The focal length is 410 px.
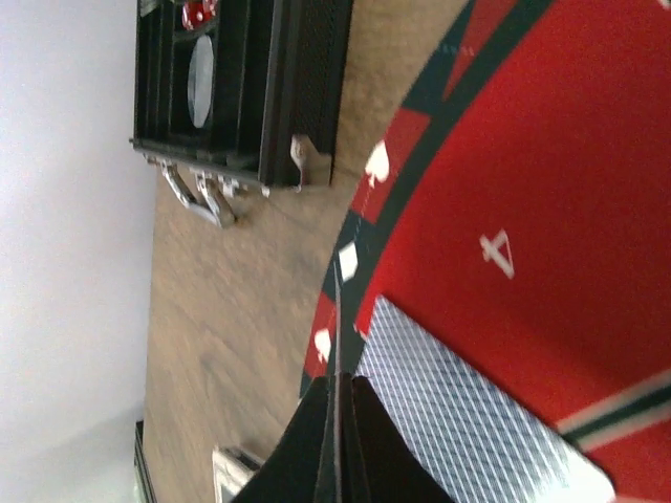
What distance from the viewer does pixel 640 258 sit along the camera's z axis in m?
0.09

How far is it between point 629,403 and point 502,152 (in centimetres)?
6.6

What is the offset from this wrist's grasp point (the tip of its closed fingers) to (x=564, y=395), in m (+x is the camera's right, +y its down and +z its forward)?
(0.054, 0.000, 0.003)

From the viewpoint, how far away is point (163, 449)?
476 mm

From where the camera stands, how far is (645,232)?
84 millimetres

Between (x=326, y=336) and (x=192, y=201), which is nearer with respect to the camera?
(x=326, y=336)

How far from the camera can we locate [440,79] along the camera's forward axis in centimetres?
12.7

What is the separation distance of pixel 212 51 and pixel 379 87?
156 mm

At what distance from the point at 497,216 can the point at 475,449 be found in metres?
0.07

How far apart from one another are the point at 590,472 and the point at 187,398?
1.181 ft

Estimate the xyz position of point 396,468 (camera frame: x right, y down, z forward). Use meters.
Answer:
(0.009, 0.031, 0.058)

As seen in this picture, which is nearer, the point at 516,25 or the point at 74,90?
the point at 516,25

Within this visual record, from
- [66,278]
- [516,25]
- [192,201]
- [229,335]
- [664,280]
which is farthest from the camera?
[66,278]

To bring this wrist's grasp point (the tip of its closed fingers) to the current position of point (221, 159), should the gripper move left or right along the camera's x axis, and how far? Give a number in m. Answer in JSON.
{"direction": "left", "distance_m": 0.053}

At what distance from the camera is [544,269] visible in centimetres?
10.1

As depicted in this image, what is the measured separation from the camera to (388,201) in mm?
147

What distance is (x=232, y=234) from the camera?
280 millimetres

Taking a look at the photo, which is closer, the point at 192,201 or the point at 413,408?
the point at 413,408

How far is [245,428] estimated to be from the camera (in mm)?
268

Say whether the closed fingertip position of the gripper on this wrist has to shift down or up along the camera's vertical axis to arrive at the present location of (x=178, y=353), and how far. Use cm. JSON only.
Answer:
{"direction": "down", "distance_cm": 6.7}

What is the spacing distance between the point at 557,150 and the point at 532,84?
0.02 meters

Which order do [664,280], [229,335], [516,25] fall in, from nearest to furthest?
[664,280]
[516,25]
[229,335]

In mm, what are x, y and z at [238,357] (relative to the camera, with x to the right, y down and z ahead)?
(-64, 72, 275)

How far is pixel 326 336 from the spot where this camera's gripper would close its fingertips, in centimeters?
8.7

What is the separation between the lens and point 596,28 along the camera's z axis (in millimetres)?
91

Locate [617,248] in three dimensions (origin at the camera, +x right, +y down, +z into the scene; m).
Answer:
(0.062, -0.001, 0.088)

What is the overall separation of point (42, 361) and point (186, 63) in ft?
1.44
